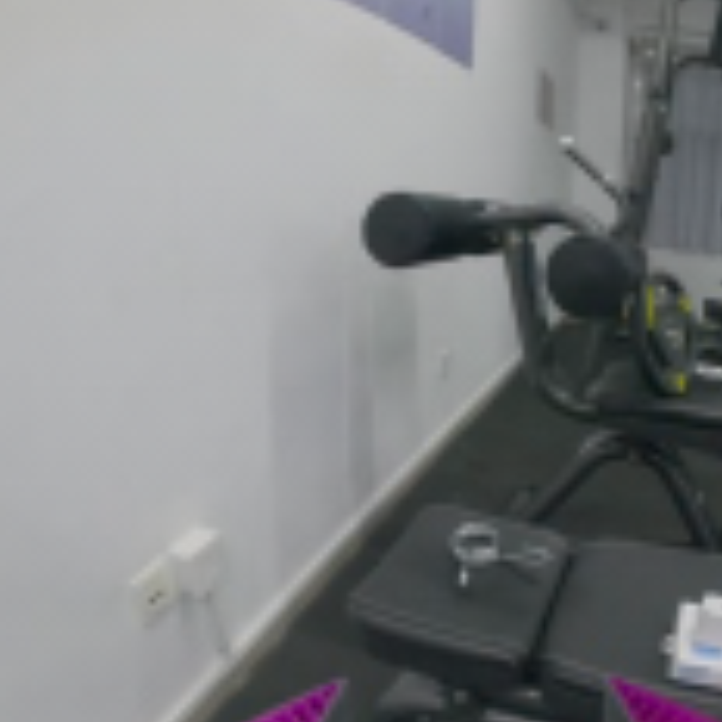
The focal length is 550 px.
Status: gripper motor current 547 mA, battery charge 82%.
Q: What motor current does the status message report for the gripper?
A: The reported gripper motor current is 547 mA.
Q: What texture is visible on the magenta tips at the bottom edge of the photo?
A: Ridged, with fine dark lines
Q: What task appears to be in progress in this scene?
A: Possibly tidying items in a gym
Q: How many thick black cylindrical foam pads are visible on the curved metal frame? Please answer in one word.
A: Two
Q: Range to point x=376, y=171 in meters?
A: 1.4 m from the camera.
